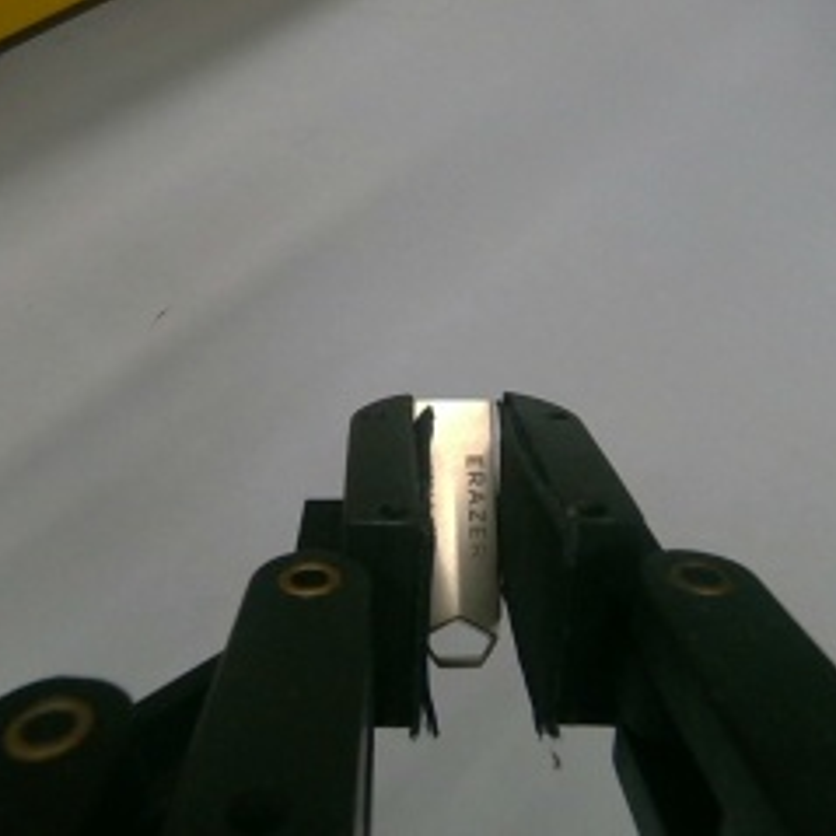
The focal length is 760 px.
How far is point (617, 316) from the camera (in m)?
0.206
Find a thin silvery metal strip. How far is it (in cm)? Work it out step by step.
Pixel: (463, 442)
Endpoints: (454, 401), (474, 666)
Apparent size = √((474 - 454)² + (666 - 401)²) = 266 px
Physical size ≈ 3.2 cm
Depth = focal length · physical size / apparent size = 760 · 3.2 / 266 = 9.1 cm
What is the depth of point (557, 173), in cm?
22.8
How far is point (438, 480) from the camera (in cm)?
9.3
